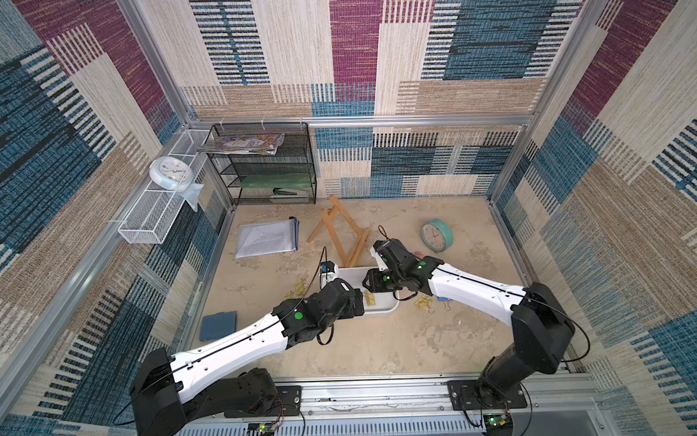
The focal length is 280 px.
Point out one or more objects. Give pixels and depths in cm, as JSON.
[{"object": "black mesh shelf rack", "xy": [250, 178], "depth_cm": 111.6}, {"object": "white wire mesh basket", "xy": [175, 173], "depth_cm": 76.8}, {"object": "magazine on shelf top", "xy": [263, 144], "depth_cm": 88.5}, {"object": "black stapler on shelf", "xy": [278, 193], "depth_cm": 113.1}, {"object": "wooden easel stand", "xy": [327, 214], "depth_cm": 87.4}]
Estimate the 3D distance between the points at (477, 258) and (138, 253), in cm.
108.6
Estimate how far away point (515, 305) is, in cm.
46.7
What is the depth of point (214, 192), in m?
1.143
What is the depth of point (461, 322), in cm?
88.2
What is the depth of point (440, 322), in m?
0.881
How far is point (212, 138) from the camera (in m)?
0.929
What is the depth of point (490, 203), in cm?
123.9
